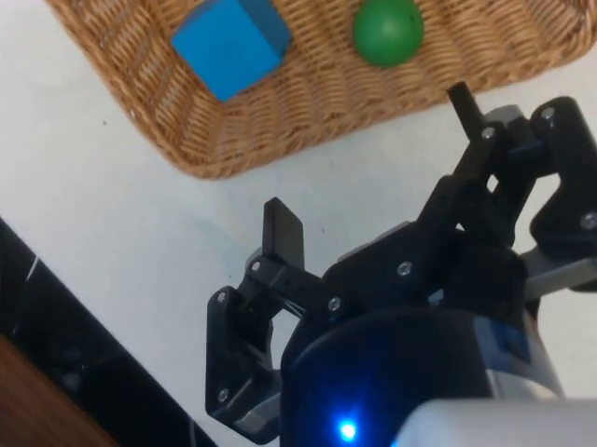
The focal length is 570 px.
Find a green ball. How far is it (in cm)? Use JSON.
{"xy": [388, 30], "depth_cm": 33.9}
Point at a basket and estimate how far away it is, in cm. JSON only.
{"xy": [324, 95], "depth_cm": 38.7}
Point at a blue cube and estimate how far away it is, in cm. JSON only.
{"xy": [233, 42], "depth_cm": 33.8}
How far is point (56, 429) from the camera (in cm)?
84.3
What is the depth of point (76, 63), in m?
0.435
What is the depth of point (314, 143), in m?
0.385
